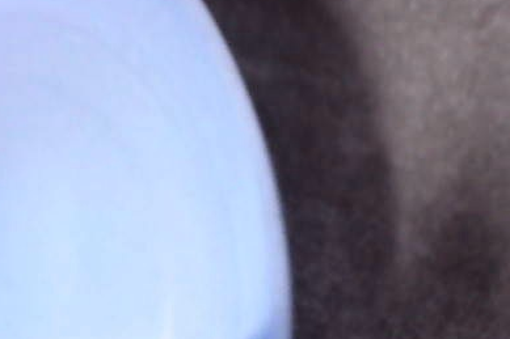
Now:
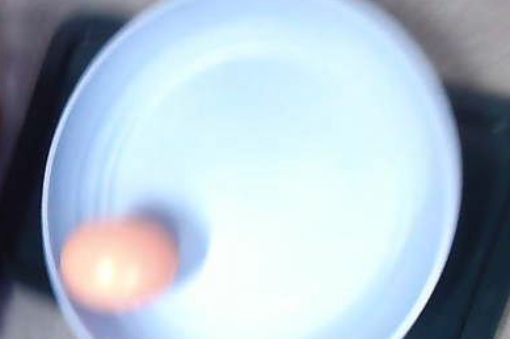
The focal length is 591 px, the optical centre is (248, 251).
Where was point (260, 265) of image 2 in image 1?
out of view
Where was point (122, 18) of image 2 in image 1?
out of view
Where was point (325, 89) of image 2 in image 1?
out of view
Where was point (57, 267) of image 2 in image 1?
out of view
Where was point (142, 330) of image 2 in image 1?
out of view
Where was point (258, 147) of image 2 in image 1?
out of view
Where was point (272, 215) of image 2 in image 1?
out of view
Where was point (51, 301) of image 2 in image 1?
out of view
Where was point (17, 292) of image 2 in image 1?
out of view
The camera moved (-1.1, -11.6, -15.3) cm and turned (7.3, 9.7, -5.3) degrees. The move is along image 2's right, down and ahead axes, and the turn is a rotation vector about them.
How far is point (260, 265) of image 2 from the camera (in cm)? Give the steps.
Same point in image 1: out of view, so can't triangulate
Depth by eye ≈ 27.6 cm
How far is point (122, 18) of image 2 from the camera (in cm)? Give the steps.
Same point in image 1: out of view, so can't triangulate
Depth by eye ≈ 31.4 cm
